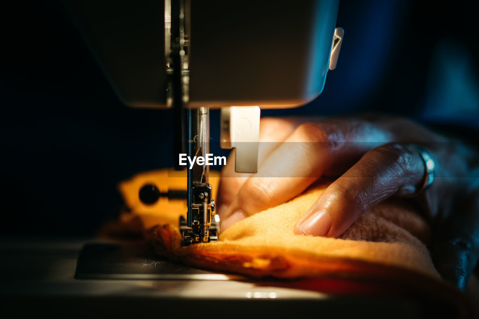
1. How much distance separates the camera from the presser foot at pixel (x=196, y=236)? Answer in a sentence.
The range from the camera to the presser foot at pixel (x=196, y=236) is 141 mm.
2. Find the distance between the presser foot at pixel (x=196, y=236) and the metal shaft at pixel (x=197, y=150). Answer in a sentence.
The 3D distance between the presser foot at pixel (x=196, y=236) and the metal shaft at pixel (x=197, y=150) comes to 35 mm.
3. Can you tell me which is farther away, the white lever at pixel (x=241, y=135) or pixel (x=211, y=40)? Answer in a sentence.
Of the pair the white lever at pixel (x=241, y=135) and pixel (x=211, y=40), the one farther out is the white lever at pixel (x=241, y=135).
